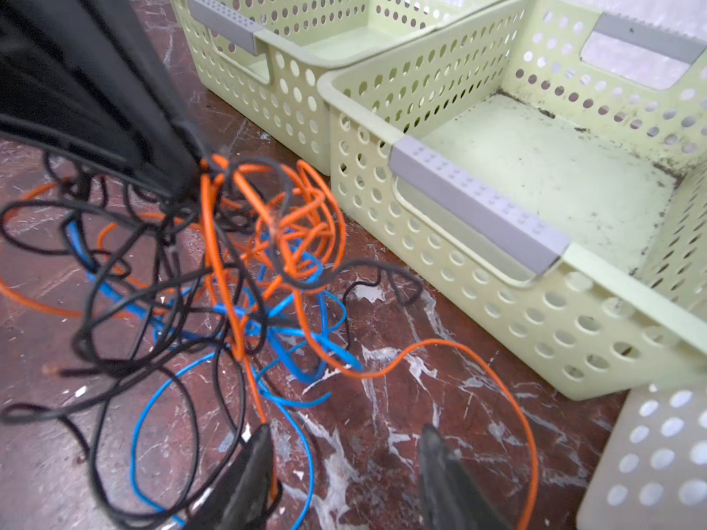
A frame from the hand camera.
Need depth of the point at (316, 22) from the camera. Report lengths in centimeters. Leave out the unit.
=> 37.0
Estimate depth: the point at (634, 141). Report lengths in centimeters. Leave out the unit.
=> 29.5
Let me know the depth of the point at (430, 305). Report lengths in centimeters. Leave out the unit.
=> 18.9
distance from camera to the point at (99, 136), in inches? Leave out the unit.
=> 2.9
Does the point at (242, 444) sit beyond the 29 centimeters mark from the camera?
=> no
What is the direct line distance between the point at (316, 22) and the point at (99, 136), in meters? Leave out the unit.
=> 0.389
